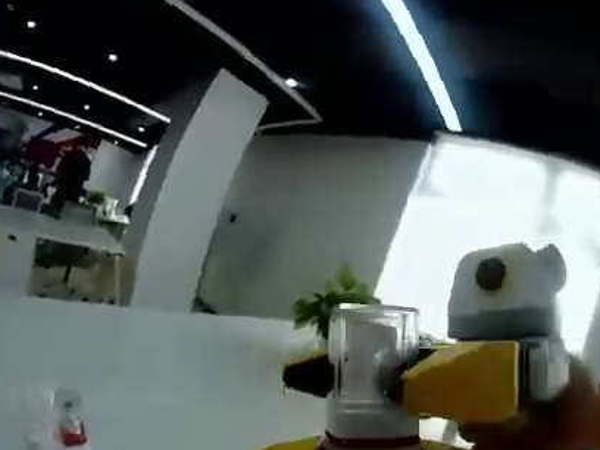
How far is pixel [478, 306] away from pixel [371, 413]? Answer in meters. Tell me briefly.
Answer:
Just about 0.13 meters.
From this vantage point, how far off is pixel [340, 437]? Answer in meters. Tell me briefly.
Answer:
Roughly 0.07 meters from the viewpoint.
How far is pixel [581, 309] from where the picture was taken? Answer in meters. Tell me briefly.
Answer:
Approximately 1.44 meters.
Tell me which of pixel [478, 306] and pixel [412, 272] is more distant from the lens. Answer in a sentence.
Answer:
Pixel [412, 272] is further away.
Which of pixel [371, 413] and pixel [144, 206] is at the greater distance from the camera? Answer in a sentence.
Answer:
I'd go with pixel [144, 206].
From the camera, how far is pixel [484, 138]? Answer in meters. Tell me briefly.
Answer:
About 2.35 meters.
